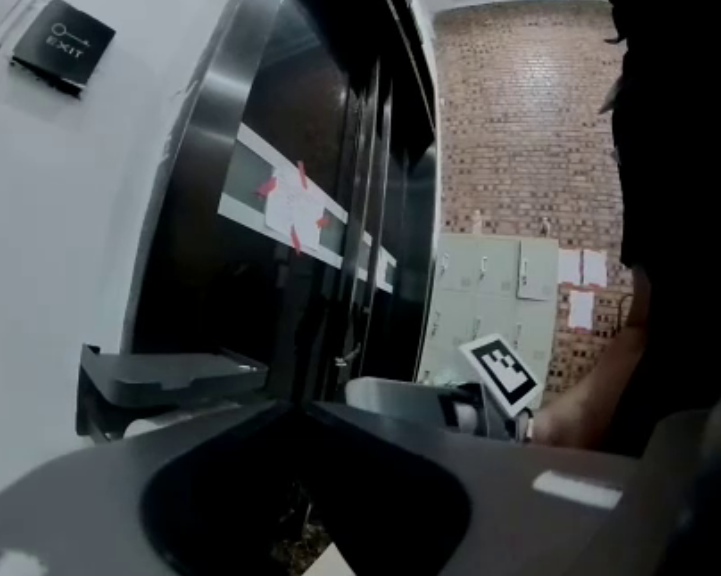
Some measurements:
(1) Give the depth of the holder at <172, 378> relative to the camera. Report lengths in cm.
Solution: around 17.3 cm
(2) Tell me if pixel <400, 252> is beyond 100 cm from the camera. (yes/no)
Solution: yes
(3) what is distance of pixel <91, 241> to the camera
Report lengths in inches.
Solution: around 7.0 in
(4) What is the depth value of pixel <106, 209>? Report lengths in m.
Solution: around 0.186 m
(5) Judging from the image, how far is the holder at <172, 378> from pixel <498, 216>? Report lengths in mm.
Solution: around 2612 mm
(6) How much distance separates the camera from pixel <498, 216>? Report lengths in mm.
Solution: around 2291 mm
